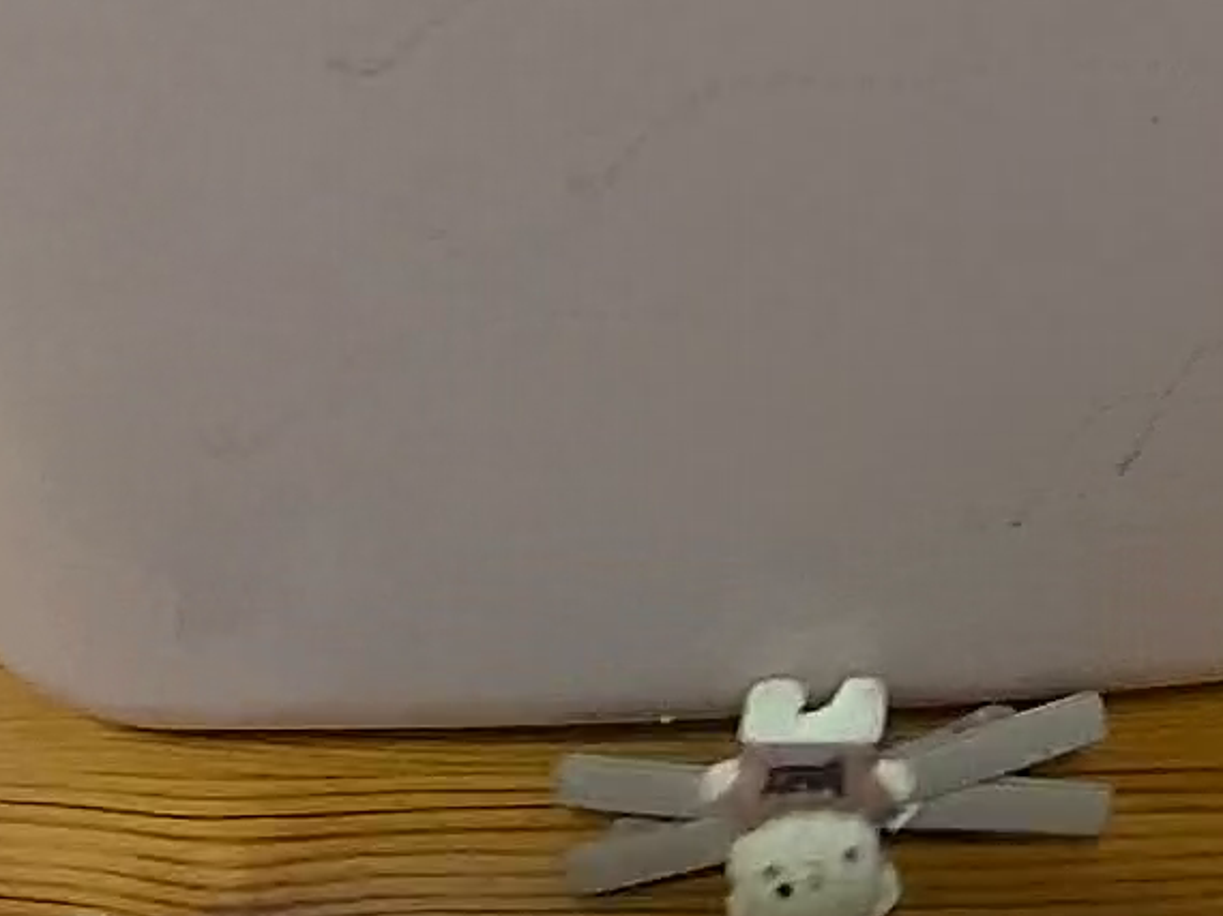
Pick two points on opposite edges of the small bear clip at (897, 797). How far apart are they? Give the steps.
Actual size ~ 4.9 cm
Opposite edges: (622, 824), (1077, 780)
Size in pixels = sqrt((1077 - 622)**2 + (824 - 780)**2) = 457 px
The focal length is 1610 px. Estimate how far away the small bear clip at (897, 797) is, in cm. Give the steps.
Distance from the camera = focal length * actual size / size in pixels = 1610 * 4.9 / 457 = 17.3 cm
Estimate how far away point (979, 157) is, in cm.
11.5
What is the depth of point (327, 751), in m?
0.181
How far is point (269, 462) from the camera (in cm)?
13.8
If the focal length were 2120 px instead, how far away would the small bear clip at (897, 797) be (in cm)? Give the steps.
Distance from the camera = focal length * actual size / size in pixels = 2120 * 4.9 / 457 = 22.7 cm
